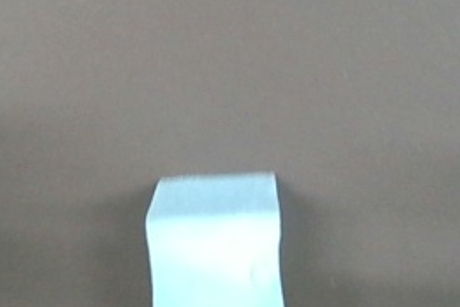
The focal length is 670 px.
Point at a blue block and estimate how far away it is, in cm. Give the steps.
Position in the image: (212, 228)
Edge pixels: (151, 267), (278, 260)
Size in pixels = sqrt((278 - 151)^2 + (267 - 260)^2) = 127 px
True size ≈ 5.4 cm
Depth = focal length * true size / size in pixels = 670 * 5.4 / 127 = 28.5 cm
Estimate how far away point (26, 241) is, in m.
0.356
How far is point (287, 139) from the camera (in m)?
0.331
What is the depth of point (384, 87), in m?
0.321
